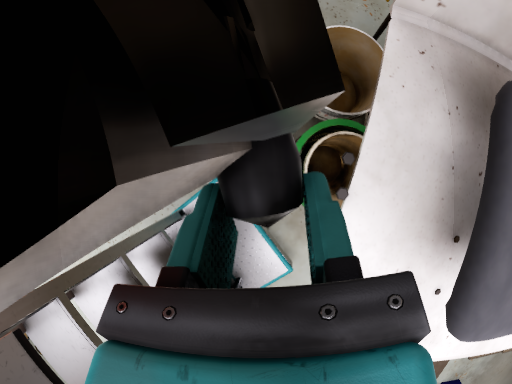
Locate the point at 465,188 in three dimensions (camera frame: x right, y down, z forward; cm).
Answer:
(41.0, -0.7, 37.5)

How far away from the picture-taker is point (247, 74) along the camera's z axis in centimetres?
12.2

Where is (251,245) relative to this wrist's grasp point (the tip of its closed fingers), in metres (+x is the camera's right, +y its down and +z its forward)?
(-0.026, 0.235, 0.997)

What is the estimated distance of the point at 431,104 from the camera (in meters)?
0.364

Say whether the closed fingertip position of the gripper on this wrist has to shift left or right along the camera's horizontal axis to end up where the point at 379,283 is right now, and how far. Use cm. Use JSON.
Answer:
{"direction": "right", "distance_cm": 2.7}

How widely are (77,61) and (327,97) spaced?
0.118 metres

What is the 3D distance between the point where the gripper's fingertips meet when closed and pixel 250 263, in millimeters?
1063

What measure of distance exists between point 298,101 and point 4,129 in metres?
0.084

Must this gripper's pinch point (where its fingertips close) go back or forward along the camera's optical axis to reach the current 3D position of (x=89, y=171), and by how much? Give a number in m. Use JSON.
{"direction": "back", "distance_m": 0.055}

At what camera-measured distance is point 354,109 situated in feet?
3.431

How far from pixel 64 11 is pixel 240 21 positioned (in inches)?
13.70

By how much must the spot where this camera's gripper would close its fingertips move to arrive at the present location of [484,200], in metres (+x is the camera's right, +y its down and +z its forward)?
(0.271, 0.003, 0.087)

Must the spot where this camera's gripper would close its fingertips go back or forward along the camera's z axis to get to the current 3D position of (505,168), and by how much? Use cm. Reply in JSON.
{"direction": "forward", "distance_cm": 5.4}

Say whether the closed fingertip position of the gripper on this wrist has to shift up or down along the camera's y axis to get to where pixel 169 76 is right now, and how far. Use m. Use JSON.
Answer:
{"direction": "up", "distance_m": 0.019}

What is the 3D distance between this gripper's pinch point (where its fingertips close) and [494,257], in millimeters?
284

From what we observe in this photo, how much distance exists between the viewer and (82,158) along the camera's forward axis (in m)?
0.075

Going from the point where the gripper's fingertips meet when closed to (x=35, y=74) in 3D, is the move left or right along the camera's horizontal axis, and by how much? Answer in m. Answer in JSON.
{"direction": "left", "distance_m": 0.085}

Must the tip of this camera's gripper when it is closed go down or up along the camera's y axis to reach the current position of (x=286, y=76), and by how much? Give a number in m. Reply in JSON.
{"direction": "up", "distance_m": 0.039}

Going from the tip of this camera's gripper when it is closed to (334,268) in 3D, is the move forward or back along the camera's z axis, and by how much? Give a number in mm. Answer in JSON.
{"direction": "back", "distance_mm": 60}

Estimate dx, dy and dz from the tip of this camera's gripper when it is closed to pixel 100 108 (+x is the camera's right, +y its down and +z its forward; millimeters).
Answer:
(-17, -14, -115)
